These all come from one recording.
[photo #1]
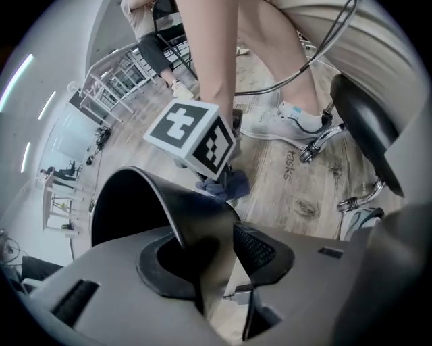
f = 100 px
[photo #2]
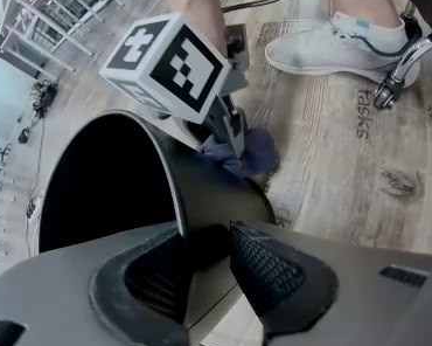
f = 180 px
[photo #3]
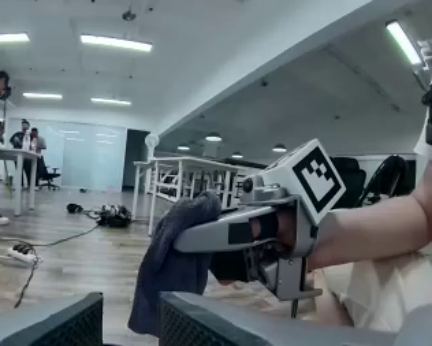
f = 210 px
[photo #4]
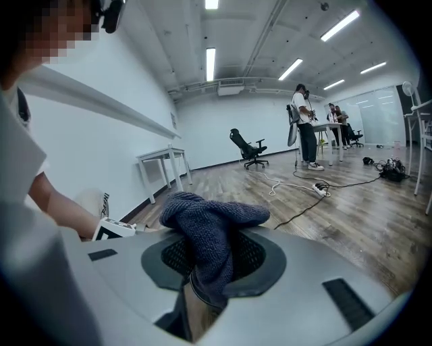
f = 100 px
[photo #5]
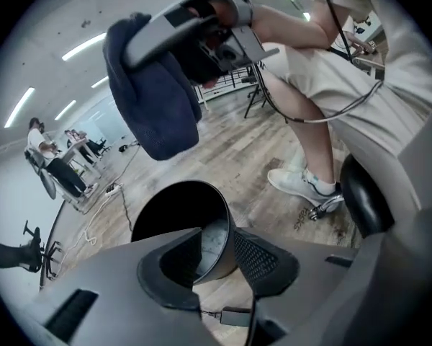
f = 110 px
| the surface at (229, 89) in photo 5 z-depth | 289 centimetres |
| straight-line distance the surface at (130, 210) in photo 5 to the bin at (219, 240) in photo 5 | 65 centimetres |
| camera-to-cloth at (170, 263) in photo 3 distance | 17 centimetres |
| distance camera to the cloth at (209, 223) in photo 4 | 8 centimetres |
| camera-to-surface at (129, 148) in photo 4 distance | 123 centimetres |
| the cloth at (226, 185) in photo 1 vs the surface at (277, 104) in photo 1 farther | the surface at (277, 104) in photo 1 |
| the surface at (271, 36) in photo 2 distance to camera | 36 centimetres |
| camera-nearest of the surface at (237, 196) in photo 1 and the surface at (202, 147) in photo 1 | the surface at (202, 147) in photo 1 |
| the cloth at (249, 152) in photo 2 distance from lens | 25 centimetres |
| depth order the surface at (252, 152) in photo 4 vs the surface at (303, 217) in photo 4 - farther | the surface at (252, 152) in photo 4 |
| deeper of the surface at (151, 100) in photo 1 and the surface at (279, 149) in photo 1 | the surface at (151, 100) in photo 1 |
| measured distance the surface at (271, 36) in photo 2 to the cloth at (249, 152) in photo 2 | 35 centimetres |
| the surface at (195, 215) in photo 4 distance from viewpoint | 8 centimetres |
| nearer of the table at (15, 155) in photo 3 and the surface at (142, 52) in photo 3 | the table at (15, 155) in photo 3 |
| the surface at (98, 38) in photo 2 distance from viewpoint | 106 centimetres |
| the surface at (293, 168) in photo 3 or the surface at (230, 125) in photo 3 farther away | the surface at (230, 125) in photo 3 |
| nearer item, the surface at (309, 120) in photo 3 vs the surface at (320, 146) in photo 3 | the surface at (320, 146) in photo 3 |
